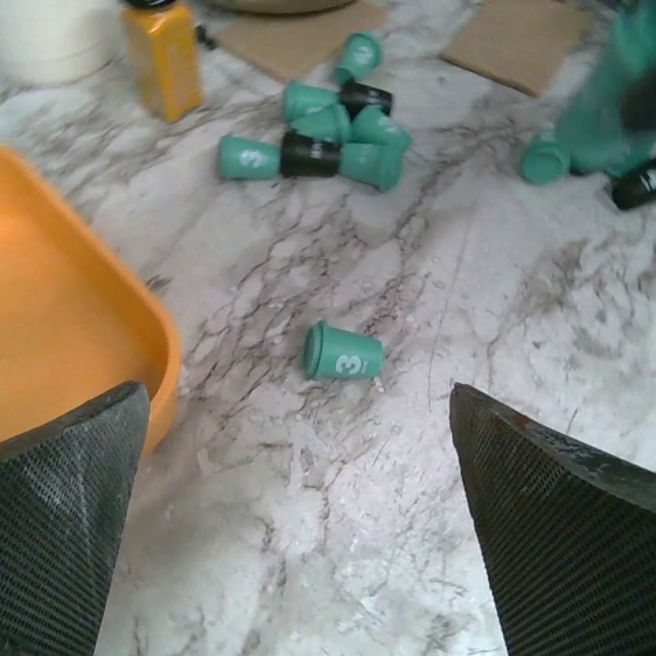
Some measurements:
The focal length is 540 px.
[INFO] lateral correction for the yellow bottle: left
[INFO] approach-axis distance from the fingertips to the yellow bottle (centimetres): 32.5
